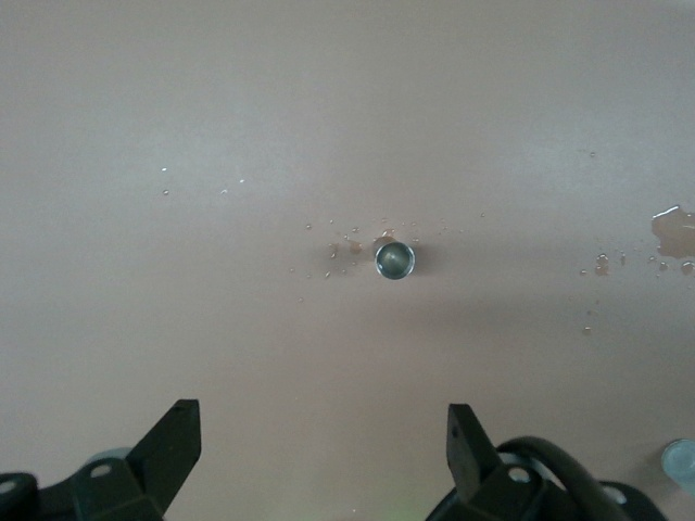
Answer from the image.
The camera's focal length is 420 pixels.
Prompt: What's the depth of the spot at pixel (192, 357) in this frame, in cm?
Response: It's about 65.6cm away.

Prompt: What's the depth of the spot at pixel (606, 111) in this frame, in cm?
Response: It's about 60.2cm away.

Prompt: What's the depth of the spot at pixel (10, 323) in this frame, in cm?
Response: It's about 64.7cm away.

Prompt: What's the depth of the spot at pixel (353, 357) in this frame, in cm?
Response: It's about 65.7cm away.

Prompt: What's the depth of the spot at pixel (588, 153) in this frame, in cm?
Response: It's about 61.1cm away.

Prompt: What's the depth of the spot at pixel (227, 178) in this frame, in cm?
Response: It's about 61.5cm away.

